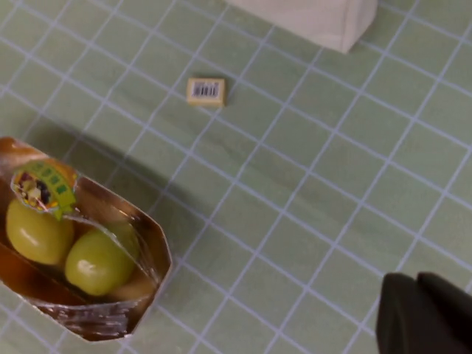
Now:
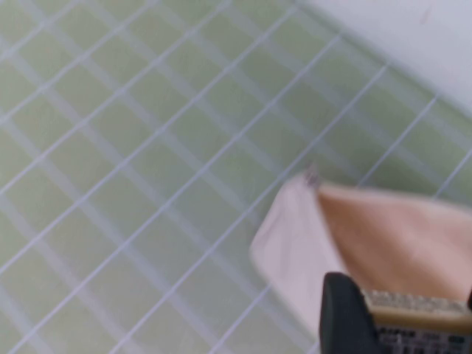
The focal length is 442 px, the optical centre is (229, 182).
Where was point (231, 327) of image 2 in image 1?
[160, 17]
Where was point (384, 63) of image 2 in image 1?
out of view
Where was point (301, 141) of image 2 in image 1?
out of view
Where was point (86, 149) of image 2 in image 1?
out of view
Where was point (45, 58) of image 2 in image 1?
out of view
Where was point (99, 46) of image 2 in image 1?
out of view
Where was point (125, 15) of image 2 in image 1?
out of view
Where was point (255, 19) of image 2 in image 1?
out of view
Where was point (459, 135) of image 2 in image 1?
out of view
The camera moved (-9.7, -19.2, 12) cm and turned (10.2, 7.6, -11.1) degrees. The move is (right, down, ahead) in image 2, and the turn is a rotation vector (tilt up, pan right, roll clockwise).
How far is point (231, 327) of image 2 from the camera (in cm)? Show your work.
Same point in image 1: (160, 17)
Lens distortion: small
Corrected for the turn = (160, 17) rotated by (-10.2, -7.6, 11.1) degrees = (129, 83)
Shift in y = 83 − 327 = -244 px
Pixels from centre = 83 − 182 = -99 px
Depth = (focal length × move down − pixels from centre × move ahead) / shift = (442 × (-19.2) − (-99) × 12) / (-244) = (-8486.4 − (-1188)) / (-244) = -7298.4 / (-244) = 29.9 cm
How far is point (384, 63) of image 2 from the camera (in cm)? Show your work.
Same point in image 1: out of view, so can't triangulate
Estimated depth ≈ 37.8 cm
